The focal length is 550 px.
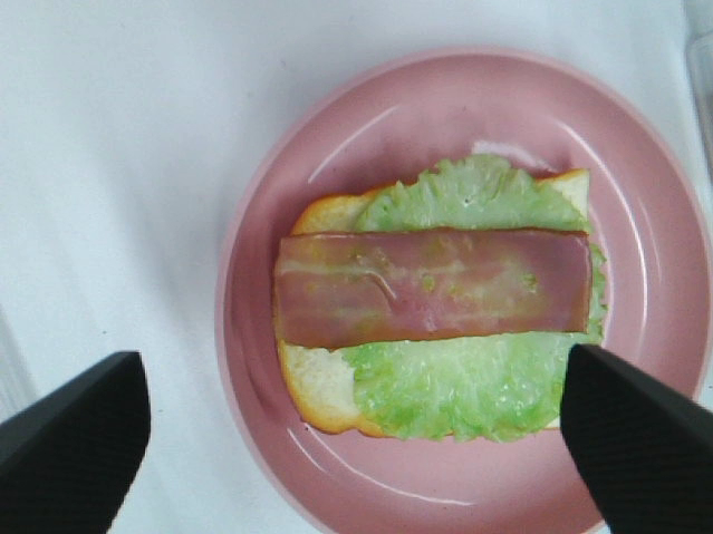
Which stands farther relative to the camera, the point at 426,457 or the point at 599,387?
the point at 426,457

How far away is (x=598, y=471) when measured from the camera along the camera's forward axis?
10.9 centimetres

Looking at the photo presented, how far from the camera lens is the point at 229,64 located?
0.721ft

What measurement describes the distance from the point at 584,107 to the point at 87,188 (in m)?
0.201

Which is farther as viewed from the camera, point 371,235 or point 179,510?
point 179,510

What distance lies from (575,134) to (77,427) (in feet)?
0.696

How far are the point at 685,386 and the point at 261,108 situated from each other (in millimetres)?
217

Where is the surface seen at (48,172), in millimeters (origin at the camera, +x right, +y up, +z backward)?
(-120, 37, -215)

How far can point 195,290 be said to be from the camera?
0.760 ft

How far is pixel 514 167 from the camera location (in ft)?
0.776

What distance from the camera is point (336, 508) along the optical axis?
22.9cm

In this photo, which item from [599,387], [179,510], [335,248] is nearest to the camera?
[599,387]

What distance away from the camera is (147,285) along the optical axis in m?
0.228

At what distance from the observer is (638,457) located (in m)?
0.096

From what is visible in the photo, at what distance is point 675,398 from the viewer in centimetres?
9.7

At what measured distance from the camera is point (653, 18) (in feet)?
0.812

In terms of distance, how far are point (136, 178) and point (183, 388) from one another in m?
0.090

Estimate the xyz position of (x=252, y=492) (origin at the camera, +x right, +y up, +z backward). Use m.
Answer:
(-0.045, -0.098, -0.248)

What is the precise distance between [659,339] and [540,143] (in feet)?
0.347

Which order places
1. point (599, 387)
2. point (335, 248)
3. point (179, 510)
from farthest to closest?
1. point (179, 510)
2. point (335, 248)
3. point (599, 387)

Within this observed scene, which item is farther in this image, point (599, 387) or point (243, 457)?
point (243, 457)

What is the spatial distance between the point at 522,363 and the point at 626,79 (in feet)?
0.454

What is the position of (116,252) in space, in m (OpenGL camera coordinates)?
(-0.097, 0.006, -0.224)
